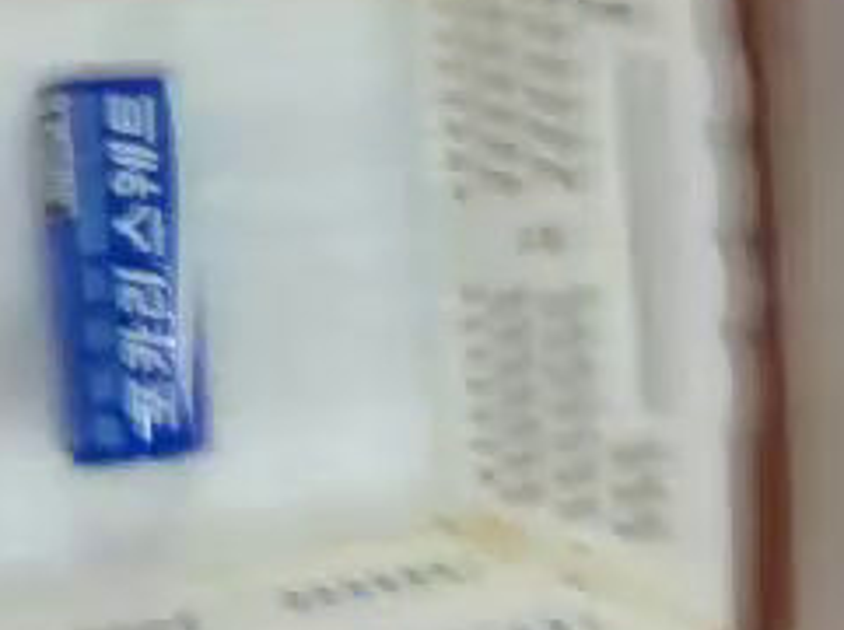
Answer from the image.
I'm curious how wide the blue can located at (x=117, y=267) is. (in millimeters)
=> 47
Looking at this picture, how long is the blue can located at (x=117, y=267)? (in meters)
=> 0.131
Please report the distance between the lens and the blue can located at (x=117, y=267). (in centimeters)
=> 42.1
